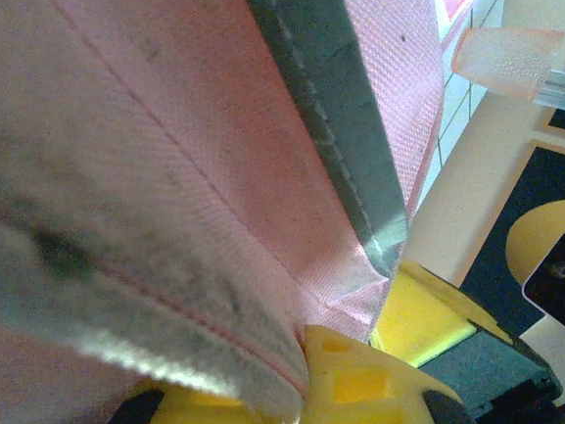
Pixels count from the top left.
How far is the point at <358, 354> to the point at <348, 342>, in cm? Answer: Looks like 0.5 cm.
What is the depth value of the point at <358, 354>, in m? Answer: I'd estimate 0.077 m.
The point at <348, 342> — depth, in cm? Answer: 8.2 cm or so.
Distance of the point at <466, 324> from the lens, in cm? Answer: The camera is 13.9 cm from the point at <466, 324>.
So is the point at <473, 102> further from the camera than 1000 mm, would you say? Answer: no
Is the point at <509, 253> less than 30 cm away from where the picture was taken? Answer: no
